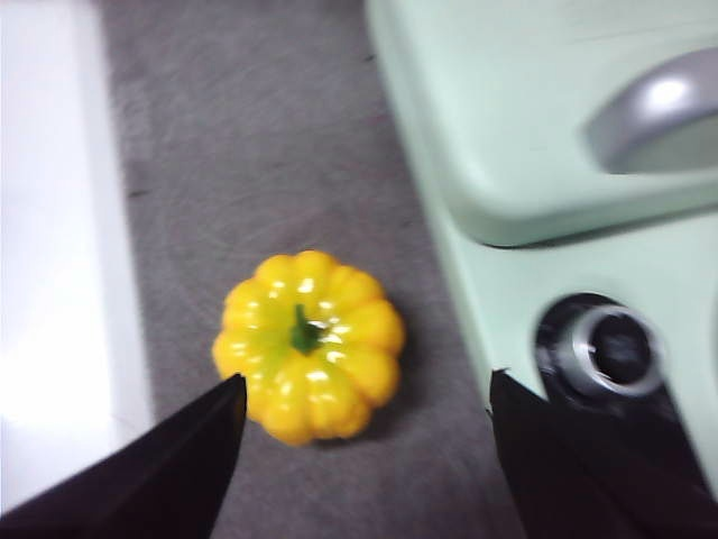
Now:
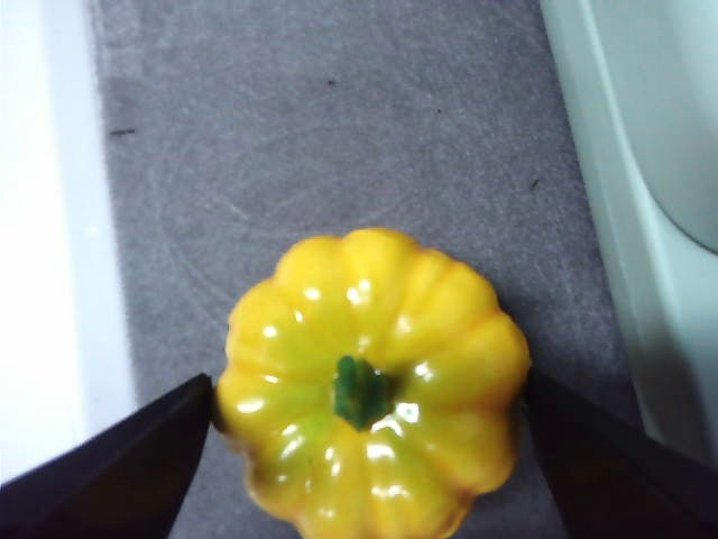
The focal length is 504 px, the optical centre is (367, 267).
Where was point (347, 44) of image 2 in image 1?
[287, 142]
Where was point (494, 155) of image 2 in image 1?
[379, 207]
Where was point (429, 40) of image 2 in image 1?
[338, 141]
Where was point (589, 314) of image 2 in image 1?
[438, 298]
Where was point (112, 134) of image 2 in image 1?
[132, 194]
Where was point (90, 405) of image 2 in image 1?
[114, 371]
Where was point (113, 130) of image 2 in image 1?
[133, 192]
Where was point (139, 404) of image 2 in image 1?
[151, 368]
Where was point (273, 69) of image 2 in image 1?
[240, 156]
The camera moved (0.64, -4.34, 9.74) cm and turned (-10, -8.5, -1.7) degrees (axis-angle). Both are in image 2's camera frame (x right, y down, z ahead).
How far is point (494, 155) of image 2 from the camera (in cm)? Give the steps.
In image 1: (379, 207)
Lens distortion: small
With the camera's turn undone = (379, 207) rotated by (10, 8.5, 1.7) degrees = (460, 115)
Parallax in y = 115 - 155 = -40 px
Pixels from centre = 115 - 267 = -152 px
Depth = (focal length * move down - pixels from centre * move ahead) / parallax = (504 * (-4.34) - (-152) * 9.74) / (-40) = (-2187.36 - (-1480.48)) / (-40) = -706.88 / (-40) = 17.7 cm
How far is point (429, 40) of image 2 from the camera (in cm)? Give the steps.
In image 1: (338, 141)
Lens distortion: small
With the camera's turn undone = (338, 141) rotated by (10, 8.5, 1.7) degrees = (419, 42)
Parallax in x = 419 - 429 = -10 px
Pixels from centre = 419 - 367 = 52 px
Depth = (focal length * move right - pixels from centre * move ahead) / parallax = (504 * 0.64 - 52 * 9.74) / (-10) = (322.56 - 506.48) / (-10) = -183.92 / (-10) = 18.4 cm
